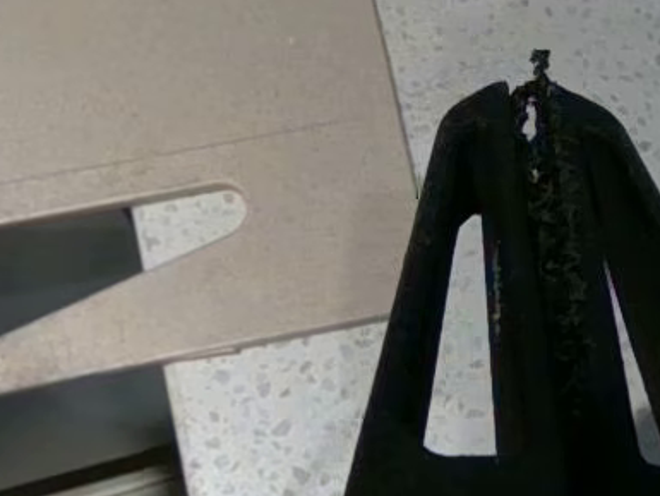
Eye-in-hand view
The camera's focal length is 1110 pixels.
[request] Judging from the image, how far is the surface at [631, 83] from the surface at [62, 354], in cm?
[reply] 17.6
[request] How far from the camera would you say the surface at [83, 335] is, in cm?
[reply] 29.8
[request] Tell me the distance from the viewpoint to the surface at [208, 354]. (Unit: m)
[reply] 0.297
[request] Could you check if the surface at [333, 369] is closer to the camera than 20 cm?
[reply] No
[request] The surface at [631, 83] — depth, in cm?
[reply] 31.3
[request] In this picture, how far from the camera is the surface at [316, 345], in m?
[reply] 0.297
